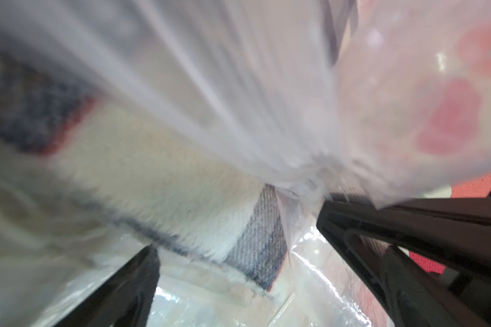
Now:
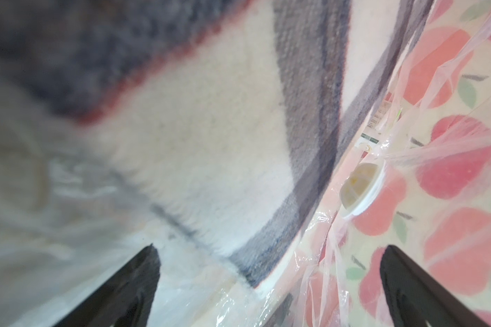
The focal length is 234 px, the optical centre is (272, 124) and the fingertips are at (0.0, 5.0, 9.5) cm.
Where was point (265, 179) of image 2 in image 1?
[225, 178]
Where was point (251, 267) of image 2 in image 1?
[255, 269]
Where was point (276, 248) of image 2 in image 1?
[274, 244]
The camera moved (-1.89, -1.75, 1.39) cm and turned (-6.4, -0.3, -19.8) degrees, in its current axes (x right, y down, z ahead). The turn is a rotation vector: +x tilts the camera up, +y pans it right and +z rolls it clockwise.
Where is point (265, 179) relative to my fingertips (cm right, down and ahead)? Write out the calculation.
In image 1: (225, 178)
Lens distortion: small
Without the rotation = (225, 178) rotated by (6.4, 0.3, 19.8) degrees = (216, 133)
Parallax in x = 216 - 265 = -49 px
Pixels from centre = 216 - 272 = -56 px
Depth = (focal length * move right - pixels from centre * move ahead) / parallax = (234 * (-1.89) - (-56) * 1.39) / (-49) = (-442.26 - (-77.84)) / (-49) = -364.42 / (-49) = 7.4 cm
Right of the camera = (x - centre x) * depth / focal length = (265 - 272) * 7.4 / 234 = -0.2 cm
Down from the camera = (y - centre y) * depth / focal length = (179 - 124) * 7.4 / 234 = 1.7 cm
From the fingertips = (right, down, depth) - fingertips = (-0.2, 1.7, 7.4) - (0.0, 5.0, 9.5) = (-0.2, -3.3, -2.1) cm
Between the fingers? no
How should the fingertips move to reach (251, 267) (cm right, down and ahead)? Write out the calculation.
In image 1: (255, 269)
Lens distortion: small
Without the rotation = (255, 269) rotated by (6.4, 0.3, 19.8) degrees = (216, 222)
Parallax in y = 222 - 267 = -45 px
Pixels from centre = 222 - 124 = 98 px
Depth = (focal length * move down - pixels from centre * move ahead) / parallax = (234 * (-1.75) - 98 * 1.39) / (-45) = (-409.5 - 136.22) / (-45) = -545.72 / (-45) = 12.1 cm
Right of the camera ~ -1.1 cm
Down from the camera ~ 6.9 cm
From the fingertips = (right, down, depth) - fingertips = (-1.1, 6.9, 12.1) - (0.0, 5.0, 9.5) = (-1.1, 1.9, 2.6) cm
Between the fingers? no
